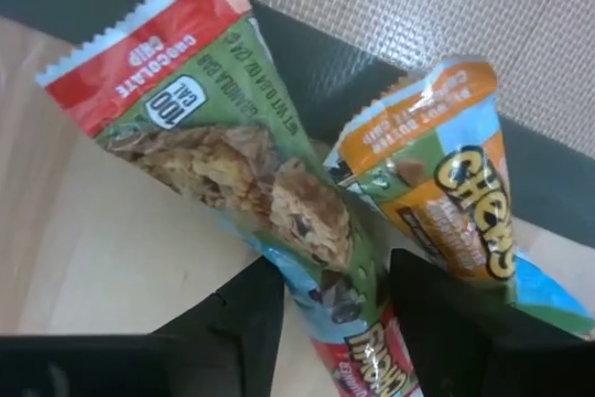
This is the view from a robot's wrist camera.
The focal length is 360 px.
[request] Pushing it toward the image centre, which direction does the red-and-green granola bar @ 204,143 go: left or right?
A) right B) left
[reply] A
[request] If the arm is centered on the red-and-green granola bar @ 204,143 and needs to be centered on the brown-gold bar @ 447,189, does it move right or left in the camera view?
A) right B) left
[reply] A
